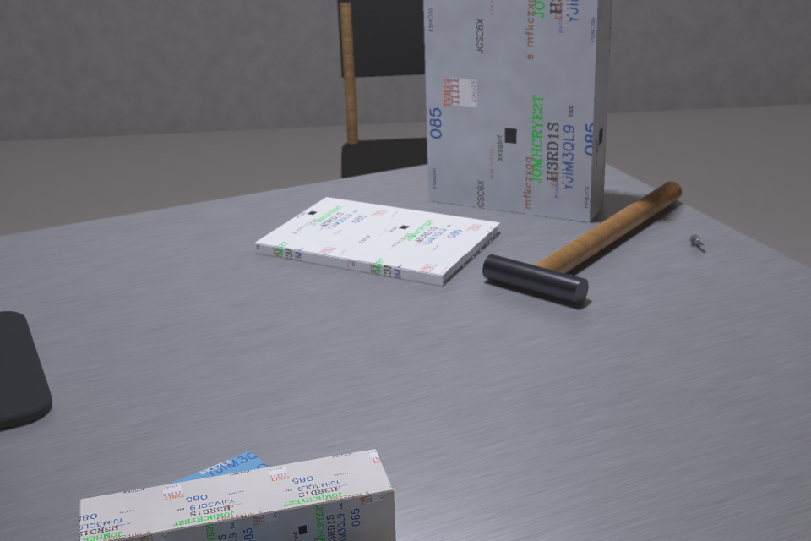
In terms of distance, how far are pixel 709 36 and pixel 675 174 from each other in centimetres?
93.7

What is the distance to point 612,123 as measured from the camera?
14.830 ft

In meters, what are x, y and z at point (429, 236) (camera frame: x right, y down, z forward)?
(0.027, -0.038, 1.229)

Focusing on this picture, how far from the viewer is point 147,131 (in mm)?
4596

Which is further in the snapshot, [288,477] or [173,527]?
[288,477]

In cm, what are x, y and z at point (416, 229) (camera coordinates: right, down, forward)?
(1.2, -4.7, 124.9)

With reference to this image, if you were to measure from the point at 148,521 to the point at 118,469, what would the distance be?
0.753 ft

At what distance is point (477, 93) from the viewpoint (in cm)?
128.2

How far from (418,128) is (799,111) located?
1.603 metres

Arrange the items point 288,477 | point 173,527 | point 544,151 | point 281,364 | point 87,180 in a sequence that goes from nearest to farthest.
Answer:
point 173,527, point 288,477, point 281,364, point 544,151, point 87,180

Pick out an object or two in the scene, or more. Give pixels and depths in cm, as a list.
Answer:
- hammer (578, 251): 115.5 cm

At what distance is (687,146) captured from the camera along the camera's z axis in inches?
165.79

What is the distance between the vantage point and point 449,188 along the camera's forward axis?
1.348 m

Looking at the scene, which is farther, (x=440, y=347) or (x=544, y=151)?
(x=544, y=151)

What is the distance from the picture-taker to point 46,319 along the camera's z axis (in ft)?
3.593

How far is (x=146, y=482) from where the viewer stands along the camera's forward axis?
830mm

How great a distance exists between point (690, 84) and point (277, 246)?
3748mm

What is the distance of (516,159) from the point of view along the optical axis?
4.241ft
